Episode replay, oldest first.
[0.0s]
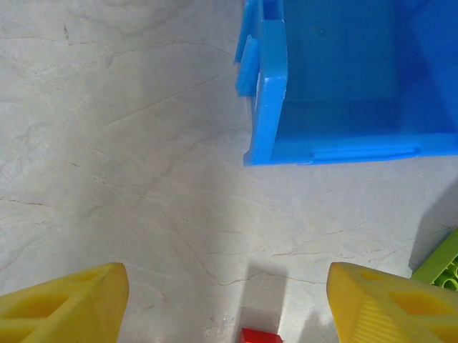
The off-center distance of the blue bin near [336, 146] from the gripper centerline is 72 mm to the right.
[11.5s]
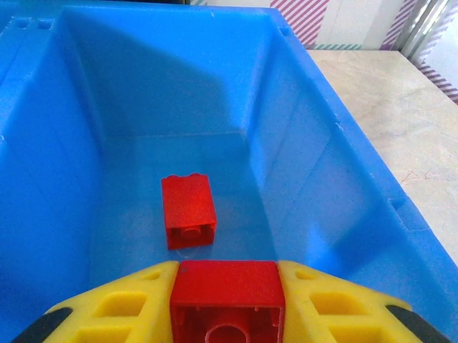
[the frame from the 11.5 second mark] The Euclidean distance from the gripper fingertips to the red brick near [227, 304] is 21 mm.
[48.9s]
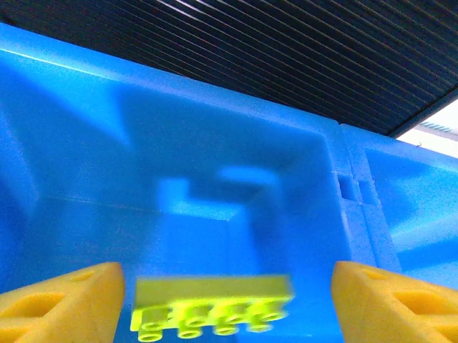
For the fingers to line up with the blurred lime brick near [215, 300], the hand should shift 4 mm to the left.
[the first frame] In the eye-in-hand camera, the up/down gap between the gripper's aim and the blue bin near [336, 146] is 8 mm up.
